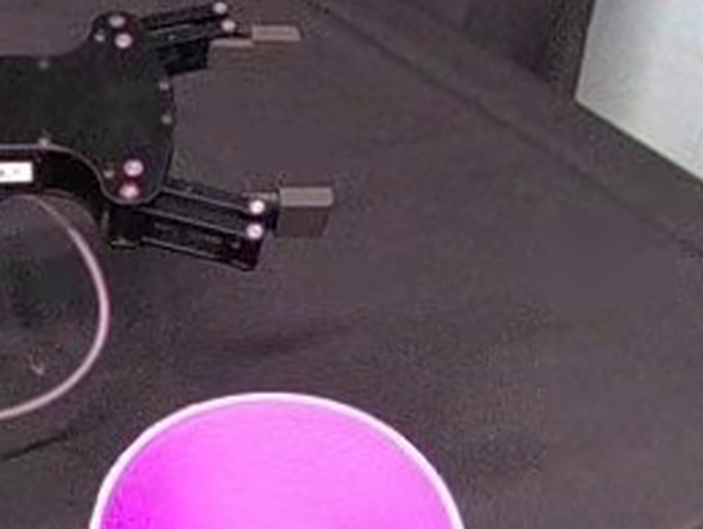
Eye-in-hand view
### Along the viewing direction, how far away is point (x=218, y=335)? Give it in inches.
17.9 in

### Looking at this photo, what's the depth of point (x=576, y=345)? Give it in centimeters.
46.5 cm

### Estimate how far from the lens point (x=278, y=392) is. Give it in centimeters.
42.8 cm

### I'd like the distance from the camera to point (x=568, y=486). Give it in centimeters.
39.9 cm

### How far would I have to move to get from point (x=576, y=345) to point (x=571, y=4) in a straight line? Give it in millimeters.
426 mm

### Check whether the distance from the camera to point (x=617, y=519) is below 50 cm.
yes

